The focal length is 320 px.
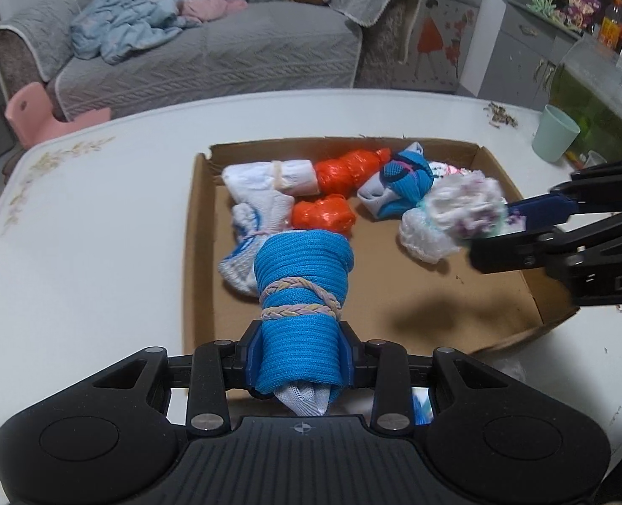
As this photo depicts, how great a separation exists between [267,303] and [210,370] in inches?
2.28

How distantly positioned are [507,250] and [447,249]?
0.426 ft

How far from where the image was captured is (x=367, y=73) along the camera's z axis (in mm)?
1123

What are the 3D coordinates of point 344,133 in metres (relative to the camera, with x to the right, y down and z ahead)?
(0.045, -0.154, 0.393)

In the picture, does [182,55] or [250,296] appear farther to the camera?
[182,55]

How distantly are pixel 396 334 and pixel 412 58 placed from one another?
1496 mm

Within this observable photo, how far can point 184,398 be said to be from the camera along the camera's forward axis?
0.666 ft

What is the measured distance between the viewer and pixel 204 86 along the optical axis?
964mm

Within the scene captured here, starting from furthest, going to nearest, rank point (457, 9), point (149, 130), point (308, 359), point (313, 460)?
point (457, 9), point (149, 130), point (308, 359), point (313, 460)

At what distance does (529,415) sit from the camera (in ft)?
0.170

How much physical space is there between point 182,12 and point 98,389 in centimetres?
132.9

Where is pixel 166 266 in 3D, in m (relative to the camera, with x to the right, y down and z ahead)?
(-0.131, 0.012, 0.267)

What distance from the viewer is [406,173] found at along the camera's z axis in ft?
0.911

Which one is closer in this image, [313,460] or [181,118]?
[313,460]

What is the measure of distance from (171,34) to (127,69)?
20.5 centimetres

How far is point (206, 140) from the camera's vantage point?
0.373 m

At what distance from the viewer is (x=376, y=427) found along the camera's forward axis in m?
0.058

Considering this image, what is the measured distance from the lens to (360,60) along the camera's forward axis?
106.9cm

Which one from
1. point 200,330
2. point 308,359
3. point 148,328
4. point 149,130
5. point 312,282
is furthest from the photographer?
point 149,130

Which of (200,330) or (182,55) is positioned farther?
(182,55)

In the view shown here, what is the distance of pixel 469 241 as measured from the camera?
0.472 feet

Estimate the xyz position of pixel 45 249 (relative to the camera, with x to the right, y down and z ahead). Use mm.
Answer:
(-300, -5, 266)

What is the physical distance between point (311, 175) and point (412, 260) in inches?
4.73
